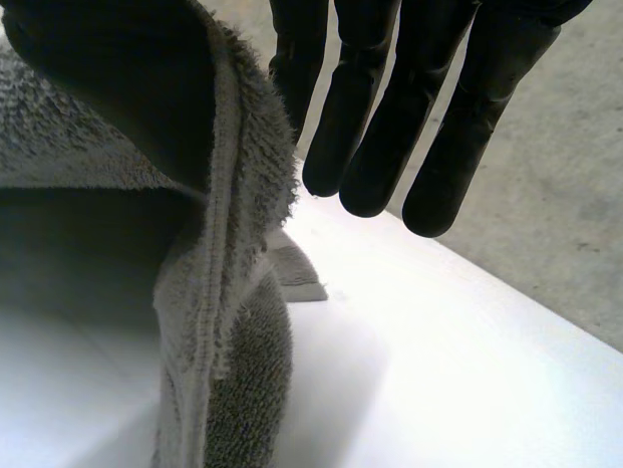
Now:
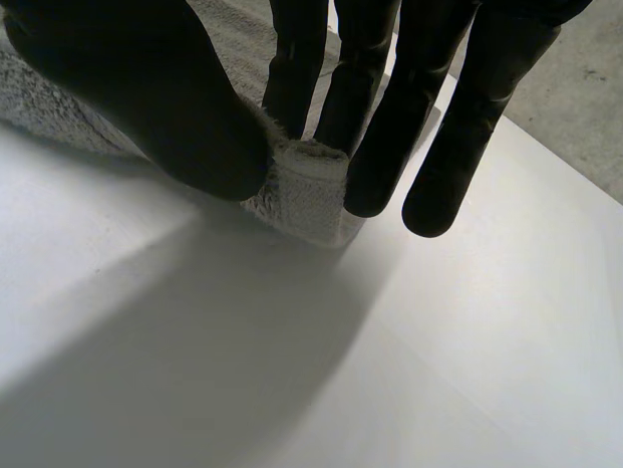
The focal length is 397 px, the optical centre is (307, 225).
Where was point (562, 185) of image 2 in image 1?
[594, 367]
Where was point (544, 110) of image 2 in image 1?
[547, 279]
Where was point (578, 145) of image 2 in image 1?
[589, 311]
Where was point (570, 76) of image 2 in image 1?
[564, 248]
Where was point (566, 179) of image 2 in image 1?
[592, 355]
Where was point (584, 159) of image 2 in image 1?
[598, 324]
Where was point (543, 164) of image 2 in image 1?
[565, 342]
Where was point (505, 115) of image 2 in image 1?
[509, 285]
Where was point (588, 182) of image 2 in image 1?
[611, 350]
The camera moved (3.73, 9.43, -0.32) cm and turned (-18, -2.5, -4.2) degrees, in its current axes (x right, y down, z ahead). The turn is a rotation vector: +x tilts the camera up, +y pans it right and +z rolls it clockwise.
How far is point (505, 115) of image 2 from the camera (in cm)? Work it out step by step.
Same point in image 1: (509, 285)
Lens distortion: small
Corrected for the turn = (509, 285) rotated by (18, 2.5, 4.2) degrees = (530, 175)
Disparity in y = 175 - 115 = 60 px
Pixels from centre = 175 - 225 = -50 px
Depth = (focal length * move down - pixels from centre * move ahead) / disparity = (397 * 9.43 - (-50) * (-0.32)) / 60 = (3743.71 - 16) / 60 = 3727.71 / 60 = 62.1 cm
